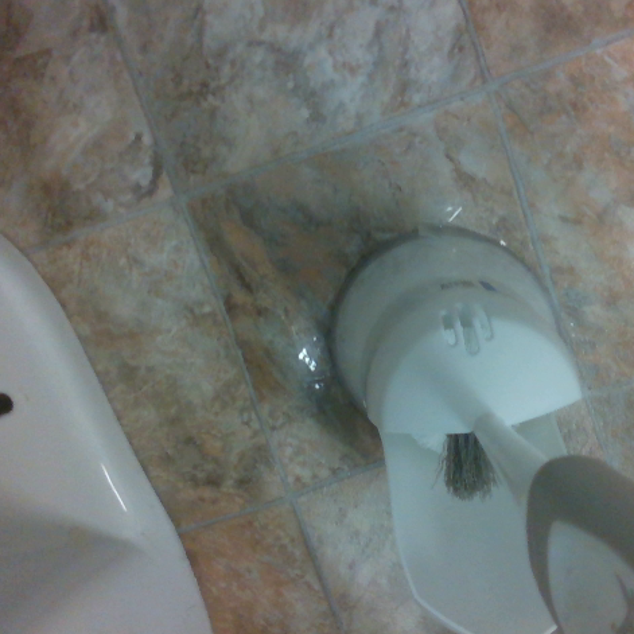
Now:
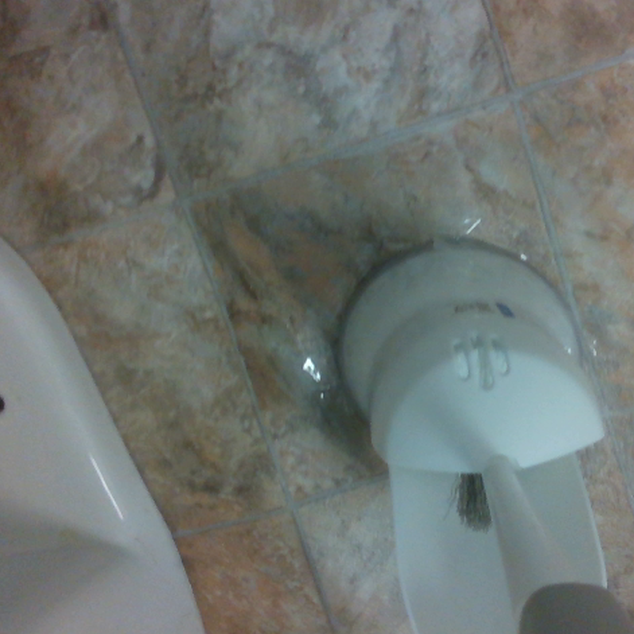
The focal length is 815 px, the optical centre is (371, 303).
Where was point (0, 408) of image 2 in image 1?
[8, 409]
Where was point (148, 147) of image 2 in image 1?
[146, 145]
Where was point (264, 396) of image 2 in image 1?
[261, 388]
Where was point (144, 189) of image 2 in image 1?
[143, 186]
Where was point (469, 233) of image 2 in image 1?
[451, 221]
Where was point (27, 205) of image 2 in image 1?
[28, 208]
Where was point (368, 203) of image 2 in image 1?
[355, 196]
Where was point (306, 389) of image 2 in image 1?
[301, 380]
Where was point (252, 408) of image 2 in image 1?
[250, 401]
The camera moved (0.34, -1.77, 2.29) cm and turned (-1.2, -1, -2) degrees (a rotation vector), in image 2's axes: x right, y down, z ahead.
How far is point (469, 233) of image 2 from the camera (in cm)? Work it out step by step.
Match in image 1: (451, 221)
Lens distortion: small
Without the rotation = (451, 221) rotated by (1.2, 1, 2) degrees = (469, 207)
Shift in y = 207 - 233 = -26 px
Pixels from centre = 207 - 303 = -96 px
Depth = (focal length × move down - pixels from centre × move ahead) / shift = (815 × (-1.77) - (-96) × 2.29) / (-26) = (-1442.55 - (-219.84)) / (-26) = -1222.71 / (-26) = 47.0 cm
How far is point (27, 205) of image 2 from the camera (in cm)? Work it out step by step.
Match in image 1: (28, 208)
Lens distortion: small
Without the rotation = (28, 208) rotated by (1.2, 1, 2) degrees = (47, 180)
Shift in y = 180 - 205 = -25 px
Pixels from centre = 180 - 303 = -123 px
Depth = (focal length × move down - pixels from centre × move ahead) / shift = (815 × (-1.77) - (-123) × 2.29) / (-25) = (-1442.55 - (-281.67)) / (-25) = -1160.88 / (-25) = 46.4 cm
